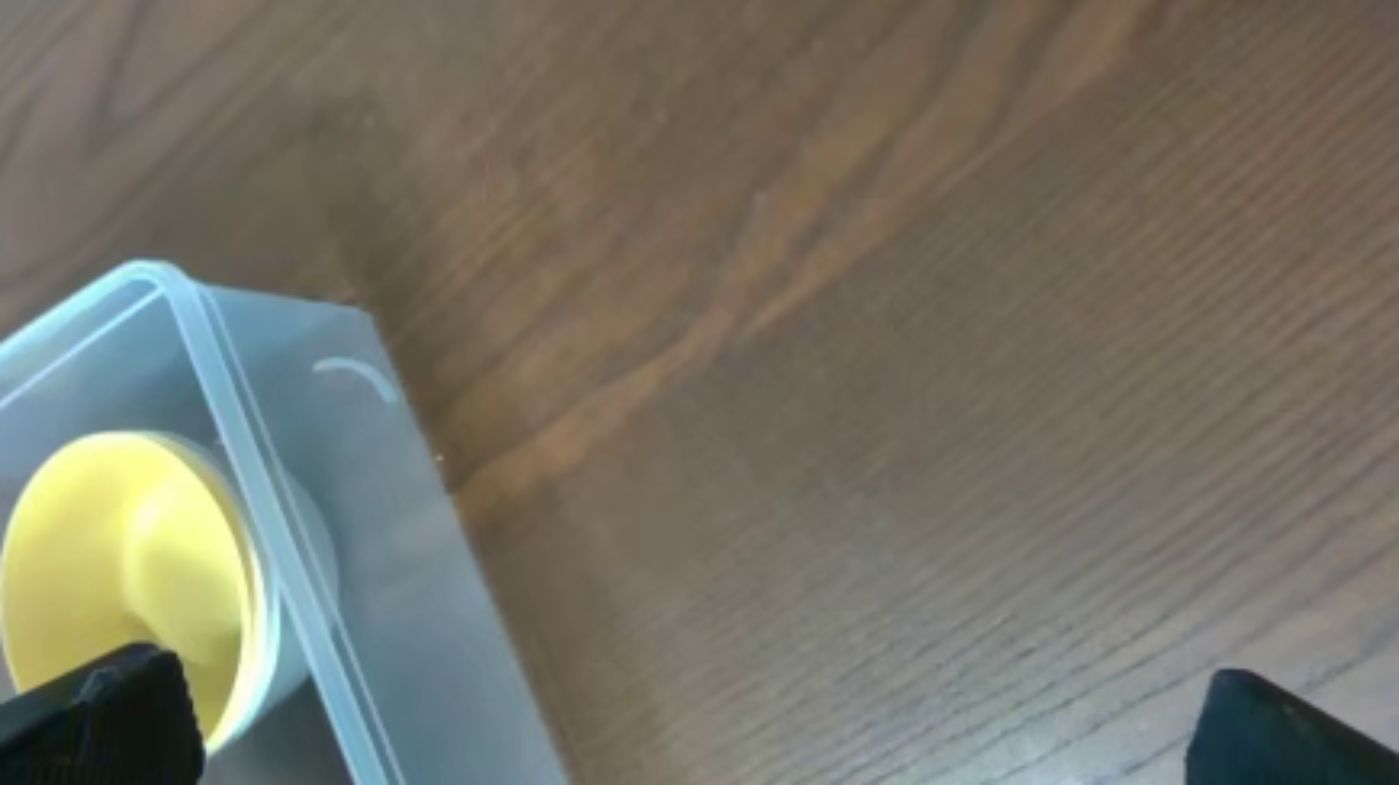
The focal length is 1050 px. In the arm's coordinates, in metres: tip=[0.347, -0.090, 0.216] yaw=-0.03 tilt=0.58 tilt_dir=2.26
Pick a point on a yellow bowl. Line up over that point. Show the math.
Yellow bowl: pixel (127, 545)
Where the gripper would land: (992, 484)
Offset right in the picture: about -0.285 m
Offset up in the picture: about -0.031 m
Picture right, in the arm's axes = (cos(yaw), sin(yaw)) = (cos(-0.03), sin(-0.03)) = (1.000, -0.030)
Picture up, in the arm's axes = (-sin(yaw), cos(yaw)) = (0.030, 1.000)
Move = offset right * picture right + offset up * picture up = -0.285 * (1.000, -0.030) + (-0.031) * (0.030, 1.000) = (-0.286, -0.022) m
Target = tip + move = (0.347, -0.090) + (-0.286, -0.022) = (0.061, -0.112) m
Distance to move = sqrt((-0.286)^2 + (-0.022)^2) = 0.287 m
Already lined up (within 0.02 m)? 0.287 >= 0.02, so no
